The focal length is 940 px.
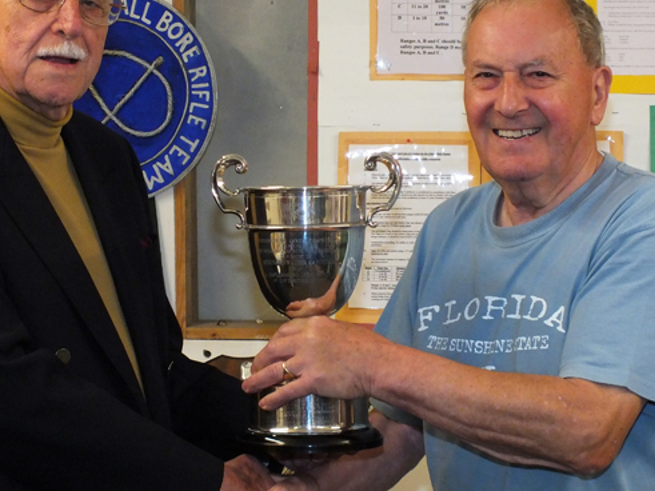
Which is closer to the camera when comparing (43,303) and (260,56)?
(43,303)

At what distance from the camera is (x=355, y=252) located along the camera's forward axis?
1.71 metres

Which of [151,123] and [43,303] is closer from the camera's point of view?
[43,303]

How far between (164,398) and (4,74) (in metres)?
0.67

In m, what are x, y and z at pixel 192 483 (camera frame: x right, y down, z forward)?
(-0.22, 0.39, 1.56)

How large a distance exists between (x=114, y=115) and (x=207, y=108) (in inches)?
10.9

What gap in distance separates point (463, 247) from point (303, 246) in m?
0.30

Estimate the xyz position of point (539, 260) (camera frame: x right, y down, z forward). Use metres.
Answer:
(0.35, 0.02, 1.55)

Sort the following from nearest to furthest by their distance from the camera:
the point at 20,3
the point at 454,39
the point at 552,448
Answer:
1. the point at 552,448
2. the point at 20,3
3. the point at 454,39

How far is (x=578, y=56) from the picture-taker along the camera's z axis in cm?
157

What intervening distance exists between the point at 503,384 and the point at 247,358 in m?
1.41

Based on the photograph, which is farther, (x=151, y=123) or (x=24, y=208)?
(x=151, y=123)

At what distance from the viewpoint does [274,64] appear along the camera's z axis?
2.84m

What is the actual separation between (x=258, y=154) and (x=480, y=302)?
1.40 meters

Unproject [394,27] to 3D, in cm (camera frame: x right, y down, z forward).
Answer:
(19, -63, 271)

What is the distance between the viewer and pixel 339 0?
271 cm

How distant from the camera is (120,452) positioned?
4.91ft

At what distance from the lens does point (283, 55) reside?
112 inches

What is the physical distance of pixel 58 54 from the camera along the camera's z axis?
5.46 ft

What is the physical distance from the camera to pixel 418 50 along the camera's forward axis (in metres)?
2.71

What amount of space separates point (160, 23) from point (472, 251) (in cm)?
140

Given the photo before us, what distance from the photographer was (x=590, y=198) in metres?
1.56

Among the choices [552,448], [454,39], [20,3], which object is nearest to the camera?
[552,448]
